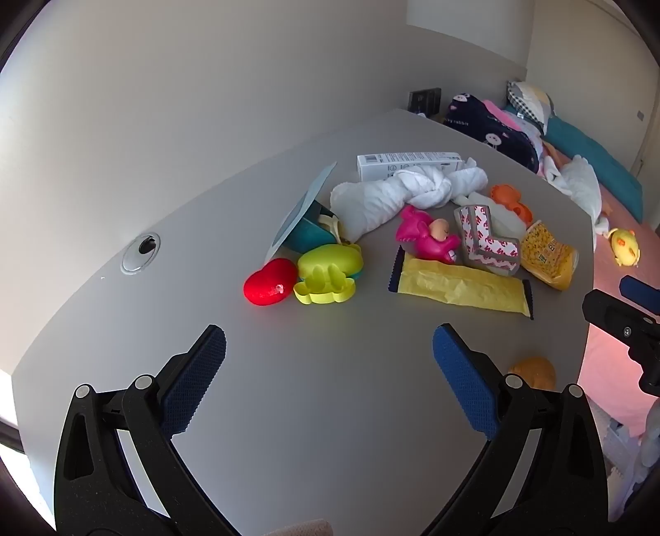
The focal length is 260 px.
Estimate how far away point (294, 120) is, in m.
0.346
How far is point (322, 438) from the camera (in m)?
0.142
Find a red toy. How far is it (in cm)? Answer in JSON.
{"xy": [270, 287], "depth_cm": 18.4}
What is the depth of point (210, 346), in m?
0.089
